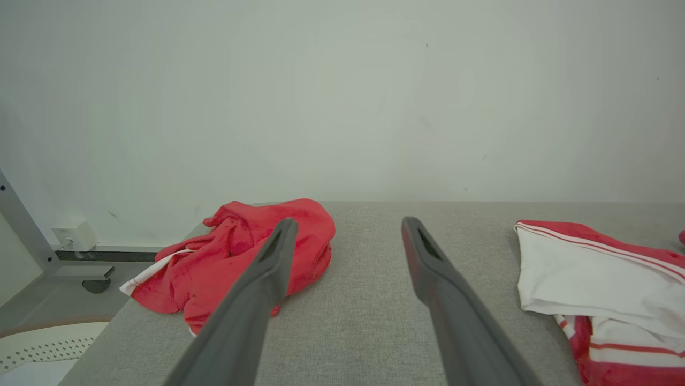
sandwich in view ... 0
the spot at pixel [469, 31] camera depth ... 20.7 in
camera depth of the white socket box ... 29.8 in
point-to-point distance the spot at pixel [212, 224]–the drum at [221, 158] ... Not in the image
